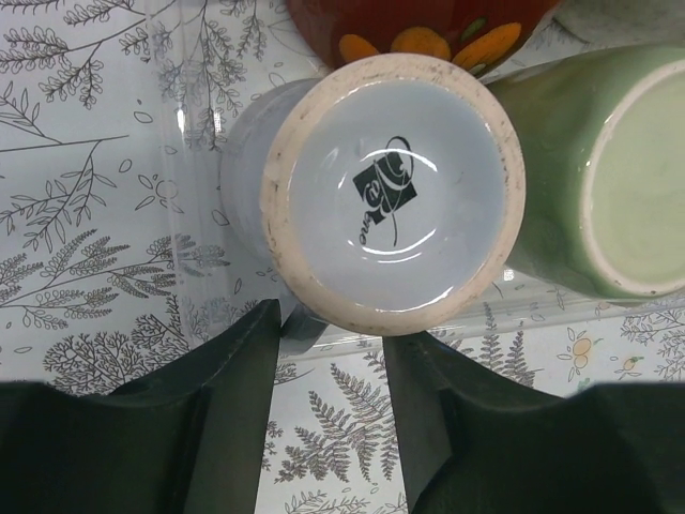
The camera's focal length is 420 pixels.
How much distance separates the camera from point [611, 333]? Tell me briefly.
Answer: 254 mm from the camera.
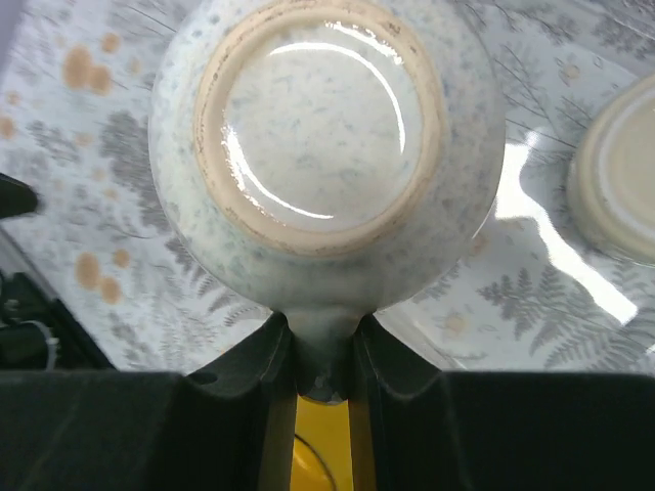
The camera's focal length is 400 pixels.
How much distance separates the camera from point [370, 320]? Tell me briefly.
Answer: 111 mm from the camera.
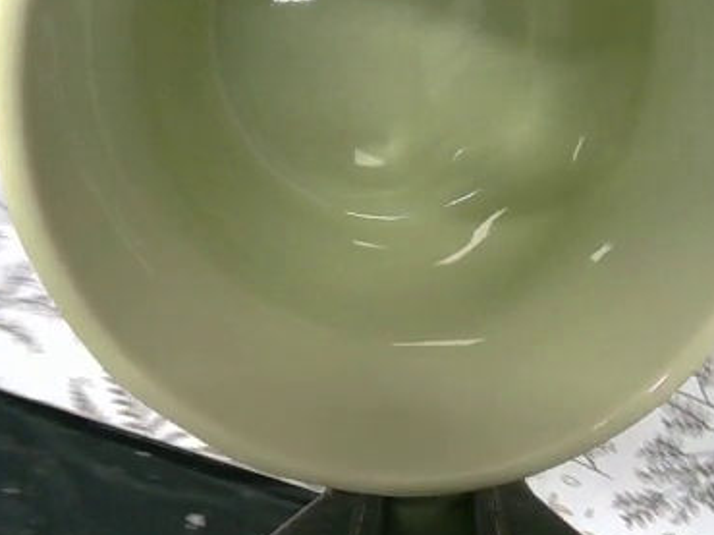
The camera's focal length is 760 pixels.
How much distance separates the camera from point [336, 503]? Tell me briefly.
Answer: 104 mm from the camera.
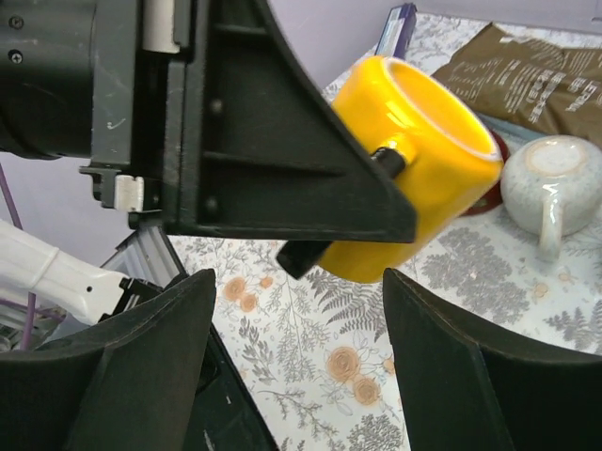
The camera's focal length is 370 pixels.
How much distance separates the camera from point [44, 220]? Tell me briefly.
Answer: 664 mm from the camera.
